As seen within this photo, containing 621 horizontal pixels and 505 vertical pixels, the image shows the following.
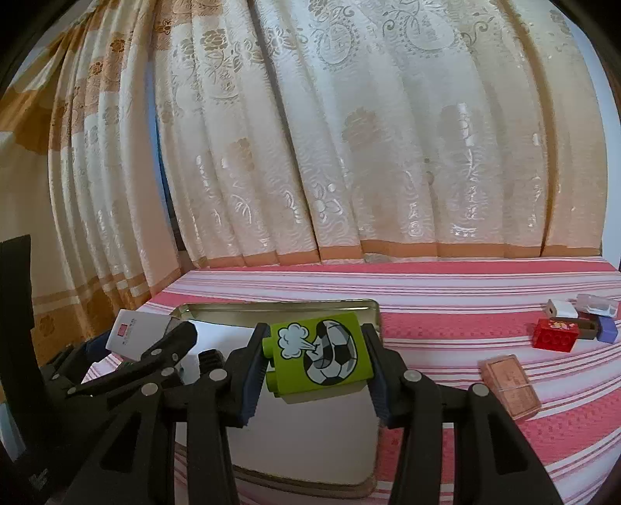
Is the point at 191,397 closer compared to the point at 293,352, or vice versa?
the point at 191,397

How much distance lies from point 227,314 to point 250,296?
0.363 ft

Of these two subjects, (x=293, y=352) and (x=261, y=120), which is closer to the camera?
(x=293, y=352)

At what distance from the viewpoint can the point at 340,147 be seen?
41.5 cm

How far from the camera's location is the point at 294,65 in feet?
1.02

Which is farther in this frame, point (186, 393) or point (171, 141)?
point (171, 141)

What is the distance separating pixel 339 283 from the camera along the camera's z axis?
417 millimetres

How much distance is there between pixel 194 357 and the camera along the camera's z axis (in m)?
0.27

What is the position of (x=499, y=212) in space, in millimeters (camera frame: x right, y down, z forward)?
(356, -106, 346)

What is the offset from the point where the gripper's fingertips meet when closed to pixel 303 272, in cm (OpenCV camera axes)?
(-2.2, -2.7, 35.3)

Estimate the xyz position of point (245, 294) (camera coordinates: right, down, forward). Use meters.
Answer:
(-0.128, 0.050, 0.437)

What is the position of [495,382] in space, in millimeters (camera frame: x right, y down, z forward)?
(165, 104, 151)

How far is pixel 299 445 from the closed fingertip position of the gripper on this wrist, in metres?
0.11

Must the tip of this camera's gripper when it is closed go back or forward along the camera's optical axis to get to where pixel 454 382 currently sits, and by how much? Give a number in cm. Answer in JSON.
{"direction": "forward", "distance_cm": 5.4}

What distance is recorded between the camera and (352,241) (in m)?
0.46

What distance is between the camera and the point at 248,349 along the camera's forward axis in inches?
3.68

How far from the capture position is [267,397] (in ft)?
0.68

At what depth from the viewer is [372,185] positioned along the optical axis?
41.6 centimetres

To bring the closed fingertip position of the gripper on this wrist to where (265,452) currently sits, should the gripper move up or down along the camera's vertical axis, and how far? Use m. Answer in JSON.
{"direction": "down", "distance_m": 0.114}

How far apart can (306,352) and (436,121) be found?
0.43 meters

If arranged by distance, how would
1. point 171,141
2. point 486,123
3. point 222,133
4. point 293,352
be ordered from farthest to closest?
point 171,141
point 222,133
point 486,123
point 293,352

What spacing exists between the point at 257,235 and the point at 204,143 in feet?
0.82

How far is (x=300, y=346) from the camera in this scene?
0.09 meters

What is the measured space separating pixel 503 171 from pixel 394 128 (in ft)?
0.74

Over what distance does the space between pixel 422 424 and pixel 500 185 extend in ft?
1.51

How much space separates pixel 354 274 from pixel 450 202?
0.754 feet

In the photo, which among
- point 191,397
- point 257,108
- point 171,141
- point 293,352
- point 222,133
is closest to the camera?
point 191,397
